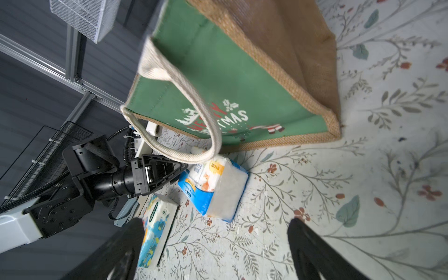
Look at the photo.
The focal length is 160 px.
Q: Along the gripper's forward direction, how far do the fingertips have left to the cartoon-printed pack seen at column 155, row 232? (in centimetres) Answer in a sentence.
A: The approach depth from the fingertips to the cartoon-printed pack seen at column 155, row 232 is about 17.8cm.
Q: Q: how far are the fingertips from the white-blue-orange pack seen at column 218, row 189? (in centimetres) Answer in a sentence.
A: The gap between the jaw tips and the white-blue-orange pack seen at column 218, row 189 is about 15.7cm.
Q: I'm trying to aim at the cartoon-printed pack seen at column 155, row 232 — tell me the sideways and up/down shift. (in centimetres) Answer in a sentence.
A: To point right at the cartoon-printed pack seen at column 155, row 232, I need to shift 15.0cm to the left and 27.1cm down.
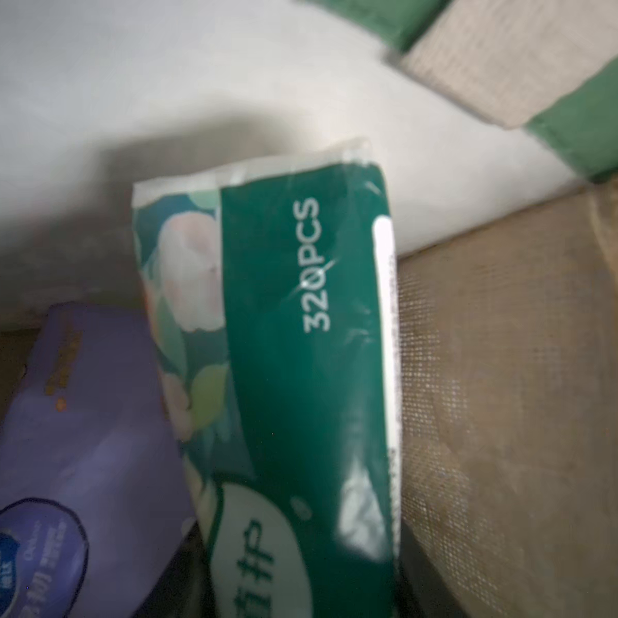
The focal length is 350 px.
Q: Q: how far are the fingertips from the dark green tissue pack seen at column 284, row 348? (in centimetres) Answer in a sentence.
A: The gap between the jaw tips and the dark green tissue pack seen at column 284, row 348 is about 5.7cm.
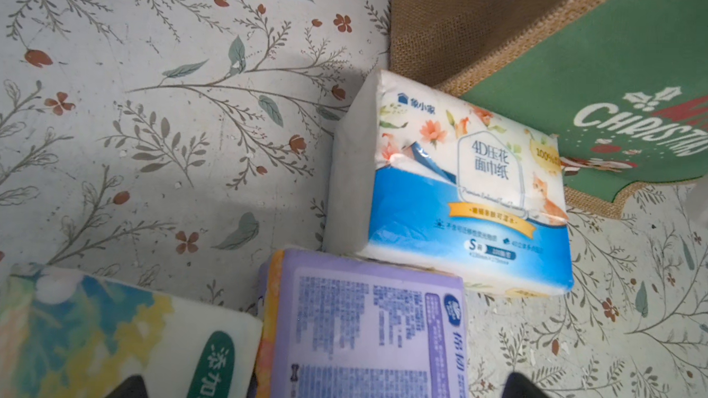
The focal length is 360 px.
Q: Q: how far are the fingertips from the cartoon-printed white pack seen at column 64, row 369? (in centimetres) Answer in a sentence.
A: The gap between the jaw tips and the cartoon-printed white pack seen at column 64, row 369 is about 8.1cm.
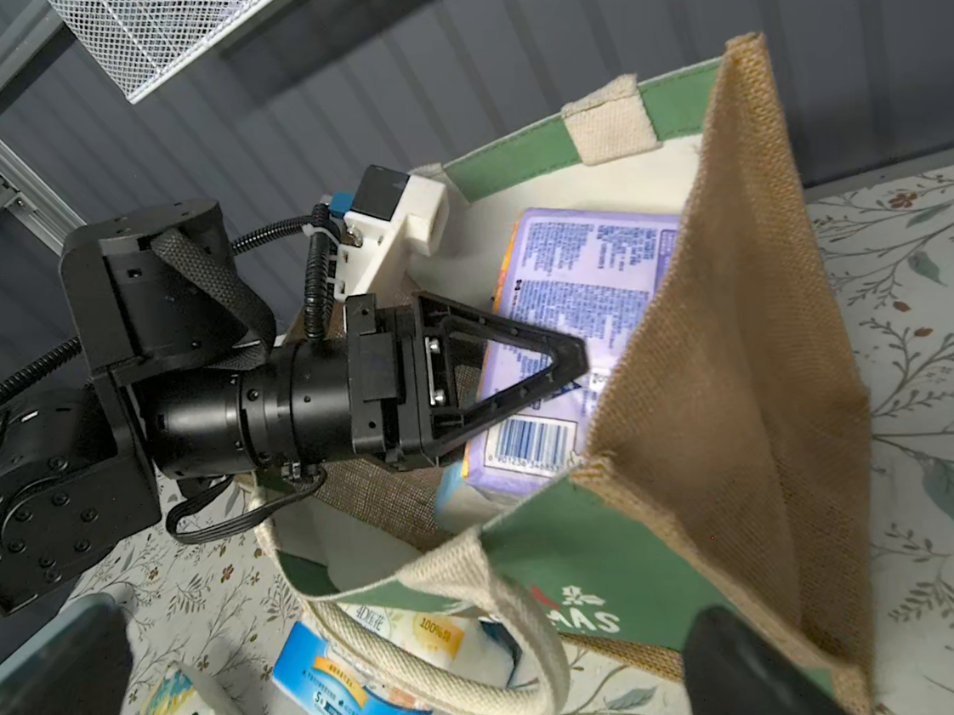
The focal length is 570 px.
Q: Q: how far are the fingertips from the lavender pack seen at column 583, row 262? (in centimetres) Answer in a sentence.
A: The gap between the jaw tips and the lavender pack seen at column 583, row 262 is about 20.2cm.
